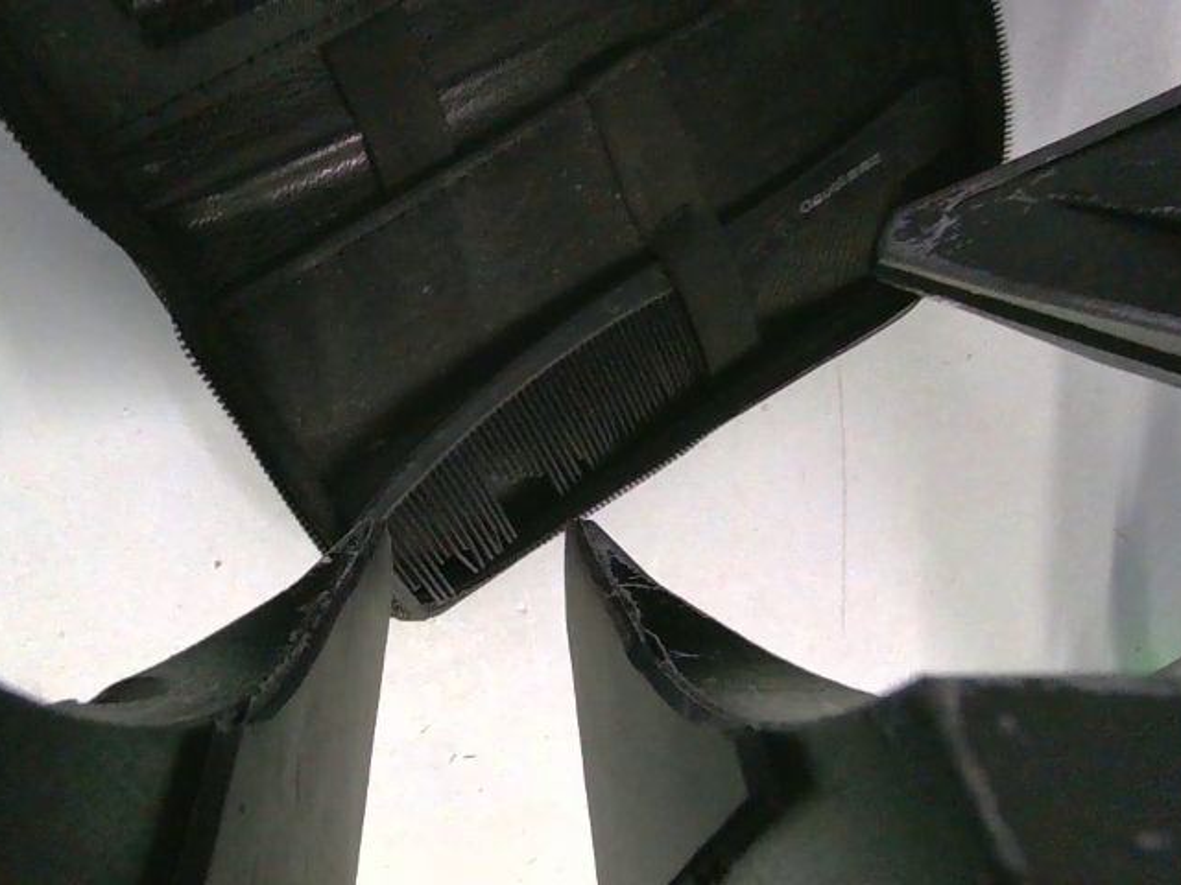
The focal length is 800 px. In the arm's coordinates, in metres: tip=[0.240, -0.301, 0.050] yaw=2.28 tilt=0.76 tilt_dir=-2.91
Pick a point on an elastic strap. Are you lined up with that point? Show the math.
Elastic strap: at (702, 277)
Where the gripper would land, going straight down: (421, 503)
Gap right in the image ≈ 0.073 m
Gap up in the image ≈ 0.048 m
Image right, in the arm's axes = (cos(yaw), sin(yaw)) = (cos(2.28), sin(2.28)) = (-0.651, 0.759)
Image up, in the arm's axes = (-sin(yaw), cos(yaw)) = (-0.759, -0.651)
Move = gap right * image right + gap up * image up = 0.073 * (-0.651, 0.759) + 0.048 * (-0.759, -0.651) = (-0.084, 0.024) m
New position = tip + move = (0.240, -0.301) + (-0.084, 0.024) = (0.156, -0.277) m
Distance to move = sqrt((-0.084)^2 + 0.024^2) = 0.087 m
Lined up (within 0.02 m)? 0.087 >= 0.02, so no
